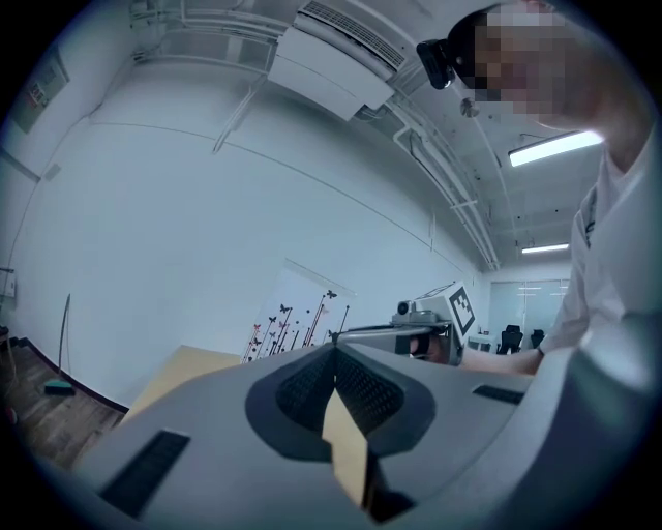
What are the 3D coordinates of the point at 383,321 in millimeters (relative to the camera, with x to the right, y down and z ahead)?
(462, 500, 1311)

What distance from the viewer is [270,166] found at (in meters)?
0.928

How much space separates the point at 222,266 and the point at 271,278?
0.957 ft

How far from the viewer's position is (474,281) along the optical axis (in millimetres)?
2739

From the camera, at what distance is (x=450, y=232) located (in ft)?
7.089

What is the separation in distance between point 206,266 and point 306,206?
28.96 inches

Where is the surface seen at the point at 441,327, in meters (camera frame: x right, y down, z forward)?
(0.132, 0.075, 0.158)

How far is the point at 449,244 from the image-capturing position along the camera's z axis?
2095 mm

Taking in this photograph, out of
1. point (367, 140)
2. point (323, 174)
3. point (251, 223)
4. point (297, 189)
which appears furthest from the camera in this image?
point (367, 140)

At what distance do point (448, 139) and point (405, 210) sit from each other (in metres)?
1.160

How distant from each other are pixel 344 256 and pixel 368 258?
23.5 cm

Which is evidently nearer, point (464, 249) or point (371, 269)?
point (371, 269)

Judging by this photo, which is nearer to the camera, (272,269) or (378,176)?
(272,269)

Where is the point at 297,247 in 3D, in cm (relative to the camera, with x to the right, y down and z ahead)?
(-22.0, -11.4, 99.5)

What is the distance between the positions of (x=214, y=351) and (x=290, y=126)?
5.557 feet

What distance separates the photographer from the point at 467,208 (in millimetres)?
1641

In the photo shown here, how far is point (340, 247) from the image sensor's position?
114.7cm

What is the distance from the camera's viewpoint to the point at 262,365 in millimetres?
71

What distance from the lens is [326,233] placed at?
109.7cm

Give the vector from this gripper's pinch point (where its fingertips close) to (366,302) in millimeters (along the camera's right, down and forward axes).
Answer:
(279, 250, 1122)

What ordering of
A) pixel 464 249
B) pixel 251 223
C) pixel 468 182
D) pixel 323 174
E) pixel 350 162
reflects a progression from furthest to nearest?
pixel 464 249 → pixel 468 182 → pixel 350 162 → pixel 323 174 → pixel 251 223

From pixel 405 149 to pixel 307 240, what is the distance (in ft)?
4.064

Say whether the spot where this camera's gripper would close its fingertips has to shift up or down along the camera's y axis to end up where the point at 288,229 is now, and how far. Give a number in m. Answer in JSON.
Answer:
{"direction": "up", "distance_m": 0.286}

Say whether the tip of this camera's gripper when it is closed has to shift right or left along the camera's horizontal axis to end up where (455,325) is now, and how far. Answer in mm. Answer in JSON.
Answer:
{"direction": "right", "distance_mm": 142}

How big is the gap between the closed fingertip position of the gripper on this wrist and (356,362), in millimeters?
29

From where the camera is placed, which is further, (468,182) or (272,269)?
(468,182)

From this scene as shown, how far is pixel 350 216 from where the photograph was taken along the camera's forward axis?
1206 millimetres
